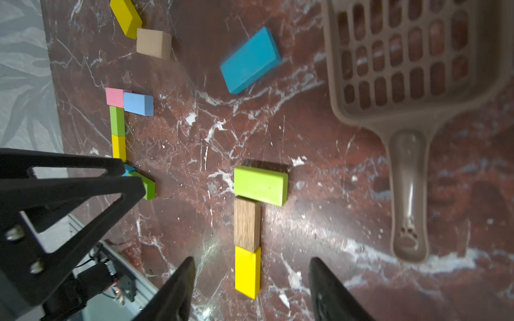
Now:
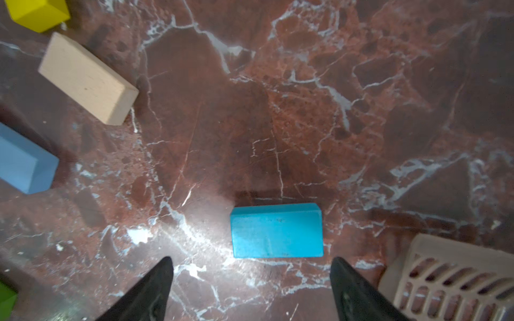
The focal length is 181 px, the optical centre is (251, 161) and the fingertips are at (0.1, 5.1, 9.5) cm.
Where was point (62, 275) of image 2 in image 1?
[167, 162]
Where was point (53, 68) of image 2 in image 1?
[139, 45]
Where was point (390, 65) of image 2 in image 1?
out of view
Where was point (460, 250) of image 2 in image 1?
out of view
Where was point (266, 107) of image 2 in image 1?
out of view
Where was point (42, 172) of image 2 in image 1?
[148, 107]
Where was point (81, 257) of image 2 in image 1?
[172, 147]
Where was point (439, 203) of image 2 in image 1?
out of view
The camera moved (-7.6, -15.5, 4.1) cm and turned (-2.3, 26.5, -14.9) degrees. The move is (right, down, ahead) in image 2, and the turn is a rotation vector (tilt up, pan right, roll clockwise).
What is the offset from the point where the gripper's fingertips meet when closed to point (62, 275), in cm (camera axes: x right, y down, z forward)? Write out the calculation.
In image 1: (167, 162)
Lens distortion: small
Corrected for the turn = (167, 162) rotated by (2.3, -26.5, 14.9) degrees = (31, 108)
Disparity in y = 108 - 275 = -167 px
Pixels from centre = 108 - 161 = -53 px
Depth = (focal length * move down - pixels from centre * move ahead) / disparity = (181 * (-15.5) - (-53) * 4.1) / (-167) = (-2805.5 - (-217.3)) / (-167) = -2588.2 / (-167) = 15.5 cm
Right of the camera ~ -16.3 cm
Down from the camera ~ 9.2 cm
From the fingertips = (right, down, depth) - fingertips = (-16.3, 9.2, 15.5) - (0.1, 5.1, 9.5) = (-16.4, 4.1, 6.0) cm
Between the fingers? no
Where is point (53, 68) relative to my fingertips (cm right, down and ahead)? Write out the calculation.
In image 1: (139, 45)
Lens distortion: small
Corrected for the turn = (139, 45) rotated by (2.3, -26.5, 14.9) degrees = (20, -87)
Disparity in y = -87 - 68 = -155 px
Pixels from centre = -87 - 161 = -248 px
Depth = (focal length * move down - pixels from centre * move ahead) / disparity = (181 * (-15.5) - (-248) * 4.1) / (-155) = (-2805.5 - (-1016.8)) / (-155) = -1788.7 / (-155) = 11.5 cm
Right of the camera ~ -12.6 cm
Down from the camera ~ -5.5 cm
From the fingertips = (right, down, depth) - fingertips = (-12.6, -5.5, 11.5) - (0.1, 5.1, 9.5) = (-12.7, -10.6, 2.0) cm
Between the fingers? no
